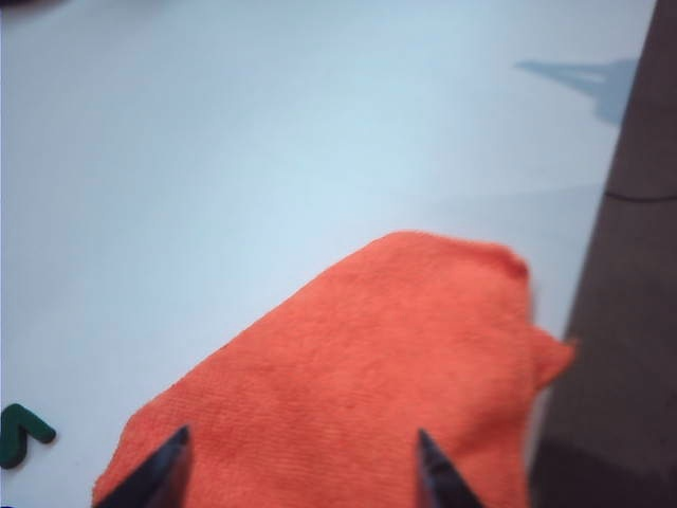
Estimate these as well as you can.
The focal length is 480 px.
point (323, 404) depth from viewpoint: 17.5 cm
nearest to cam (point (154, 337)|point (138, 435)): Point (138, 435)
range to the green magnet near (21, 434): 18.9 cm
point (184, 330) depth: 22.0 cm
